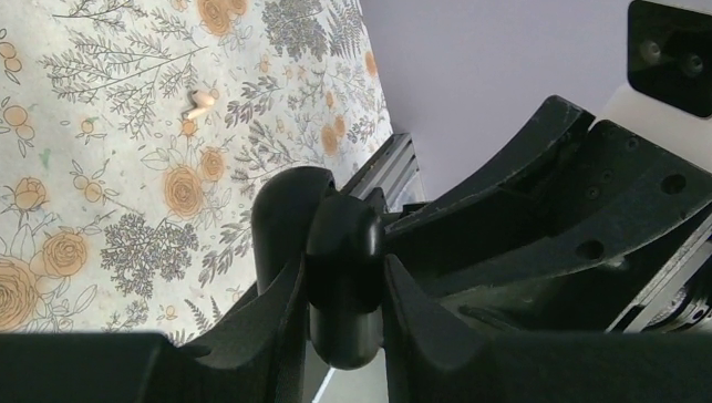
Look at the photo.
Prompt: the depth at the point at (x=333, y=314)?
Response: It's 0.139 meters away.

Prompt: Where along the depth axis is the point at (x=320, y=216), counting from the camera?
Response: It's roughly 0.134 meters from the lens.

Prompt: What's farther from the viewpoint: the point at (x=597, y=168) or the point at (x=280, y=217)?
Response: Farther: the point at (x=597, y=168)

Prompt: Along the viewing direction, how far away is the point at (x=550, y=163)?
Response: Roughly 0.194 meters.

